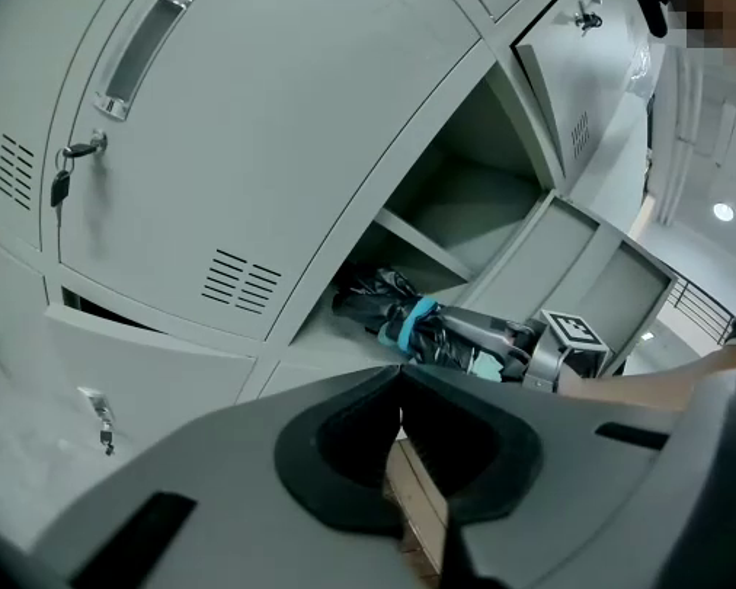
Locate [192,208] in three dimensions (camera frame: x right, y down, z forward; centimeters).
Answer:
(-14.4, -6.4, 14.7)

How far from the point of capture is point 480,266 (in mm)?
404

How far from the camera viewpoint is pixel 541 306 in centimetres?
29.3

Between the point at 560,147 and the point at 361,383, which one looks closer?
the point at 361,383

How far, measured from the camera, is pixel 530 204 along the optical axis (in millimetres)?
327

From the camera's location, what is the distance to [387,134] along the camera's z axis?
15.8 centimetres

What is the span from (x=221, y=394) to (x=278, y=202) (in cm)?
29.4

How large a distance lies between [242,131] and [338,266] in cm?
15.0

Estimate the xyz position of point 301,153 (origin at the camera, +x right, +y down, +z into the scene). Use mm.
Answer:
(-55, -110, 150)

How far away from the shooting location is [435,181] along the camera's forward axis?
1.878ft

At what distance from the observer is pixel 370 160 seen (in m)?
0.170

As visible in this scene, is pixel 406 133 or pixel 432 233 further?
pixel 432 233

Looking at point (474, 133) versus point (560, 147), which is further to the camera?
point (474, 133)

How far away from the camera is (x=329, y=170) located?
16.6 centimetres

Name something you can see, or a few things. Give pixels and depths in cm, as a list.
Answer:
- shelf [428, 242]: 31.6 cm

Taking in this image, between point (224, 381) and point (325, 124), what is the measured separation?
331 millimetres

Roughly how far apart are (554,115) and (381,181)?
255 millimetres

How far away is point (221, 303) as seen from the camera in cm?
20.8
